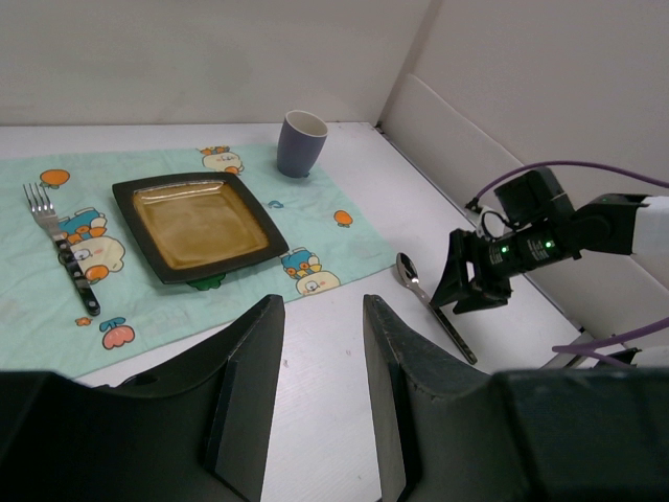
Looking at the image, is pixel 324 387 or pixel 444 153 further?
pixel 444 153

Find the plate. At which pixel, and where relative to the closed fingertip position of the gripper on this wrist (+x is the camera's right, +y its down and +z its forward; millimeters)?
[200,222], offset (-197, -67, 453)

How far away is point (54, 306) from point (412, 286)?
19.37 inches

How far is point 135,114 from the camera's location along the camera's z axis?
2.312 feet

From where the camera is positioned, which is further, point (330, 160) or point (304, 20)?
point (330, 160)

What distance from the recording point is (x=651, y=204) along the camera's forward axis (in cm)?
42.1

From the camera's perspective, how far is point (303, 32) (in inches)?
30.46

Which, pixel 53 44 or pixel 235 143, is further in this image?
pixel 235 143

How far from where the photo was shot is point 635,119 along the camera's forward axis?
0.69m

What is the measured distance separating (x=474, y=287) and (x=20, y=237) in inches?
22.90

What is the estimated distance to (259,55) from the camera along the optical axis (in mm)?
757

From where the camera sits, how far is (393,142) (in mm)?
1091

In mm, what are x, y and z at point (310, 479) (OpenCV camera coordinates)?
(-28, 231, 422)

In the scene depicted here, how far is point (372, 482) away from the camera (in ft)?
1.45

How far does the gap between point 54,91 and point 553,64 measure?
852 millimetres

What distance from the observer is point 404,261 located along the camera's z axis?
2.242 ft

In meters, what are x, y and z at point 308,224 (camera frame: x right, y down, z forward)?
(-0.049, -0.055, 0.696)

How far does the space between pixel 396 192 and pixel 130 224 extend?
533 millimetres
